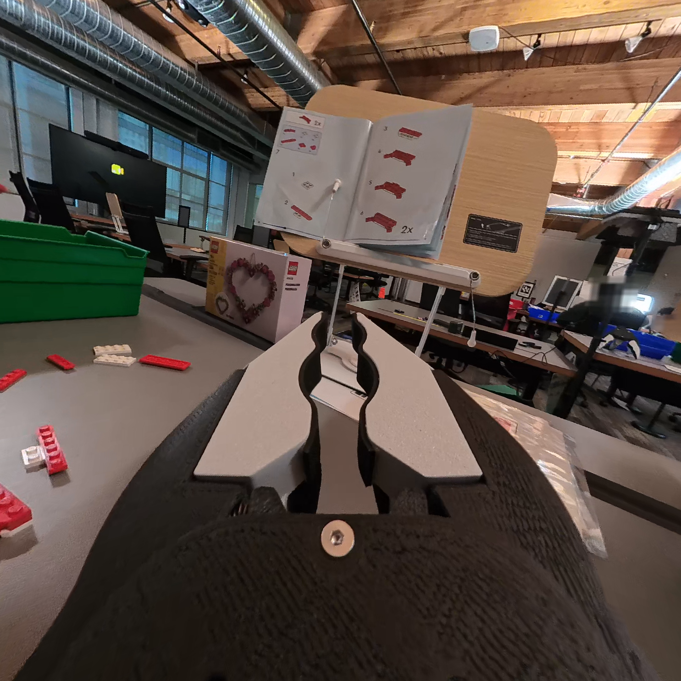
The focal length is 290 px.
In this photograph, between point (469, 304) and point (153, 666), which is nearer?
point (153, 666)

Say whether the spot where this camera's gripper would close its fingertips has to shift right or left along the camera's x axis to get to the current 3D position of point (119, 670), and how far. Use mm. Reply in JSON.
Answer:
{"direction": "left", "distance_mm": 29}

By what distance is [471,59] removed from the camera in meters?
3.40

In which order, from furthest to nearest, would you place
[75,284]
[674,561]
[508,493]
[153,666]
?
[75,284] → [674,561] → [508,493] → [153,666]

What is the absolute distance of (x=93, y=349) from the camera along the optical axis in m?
0.32

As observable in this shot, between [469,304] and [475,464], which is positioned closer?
[475,464]

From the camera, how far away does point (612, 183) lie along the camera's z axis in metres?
4.88

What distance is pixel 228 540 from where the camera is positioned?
1.96 inches

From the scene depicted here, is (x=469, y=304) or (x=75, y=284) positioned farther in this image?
(x=469, y=304)

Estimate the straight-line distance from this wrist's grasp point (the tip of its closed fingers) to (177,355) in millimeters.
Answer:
283

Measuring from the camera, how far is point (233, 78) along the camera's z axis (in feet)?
16.16

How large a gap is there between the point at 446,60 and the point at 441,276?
472.8 centimetres

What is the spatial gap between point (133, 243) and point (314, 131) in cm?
252.1

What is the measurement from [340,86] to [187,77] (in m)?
5.57

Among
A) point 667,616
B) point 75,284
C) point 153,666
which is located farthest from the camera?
point 75,284

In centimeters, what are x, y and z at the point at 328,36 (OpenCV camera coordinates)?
(-13.2, -337.3, 317.2)

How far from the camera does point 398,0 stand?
2.79 m

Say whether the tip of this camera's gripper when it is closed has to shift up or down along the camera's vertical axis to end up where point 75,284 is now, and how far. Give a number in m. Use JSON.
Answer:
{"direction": "up", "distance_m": 0.059}

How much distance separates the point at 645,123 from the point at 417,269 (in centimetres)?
586.2

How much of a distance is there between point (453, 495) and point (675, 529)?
340mm

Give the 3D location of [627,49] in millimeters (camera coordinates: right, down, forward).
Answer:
(2636, -2669, 2620)

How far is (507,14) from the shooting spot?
7.958 feet

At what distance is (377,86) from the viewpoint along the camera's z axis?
4149mm

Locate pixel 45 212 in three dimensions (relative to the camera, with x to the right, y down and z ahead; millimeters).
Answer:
(-2771, -1203, 2688)

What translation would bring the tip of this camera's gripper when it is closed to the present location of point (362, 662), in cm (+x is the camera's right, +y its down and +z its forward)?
(0.3, 5.6, -11.5)

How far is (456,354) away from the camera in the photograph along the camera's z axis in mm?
1592

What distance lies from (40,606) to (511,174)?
538 mm
